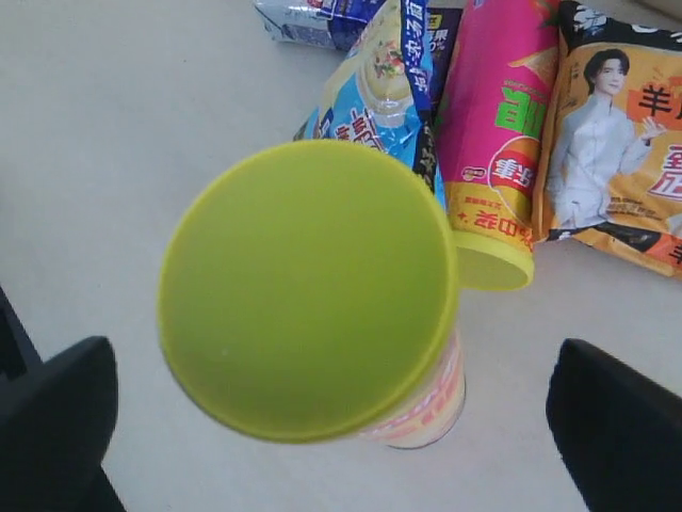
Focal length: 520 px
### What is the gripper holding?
Nothing; its dark fingers are spread apart.

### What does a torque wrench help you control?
How tightly a bolt is turned

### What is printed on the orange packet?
It shows a dark-haired person in white clothes, along with Chinese characters.

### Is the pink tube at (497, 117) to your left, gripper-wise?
No

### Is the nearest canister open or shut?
Shut, with its lid on

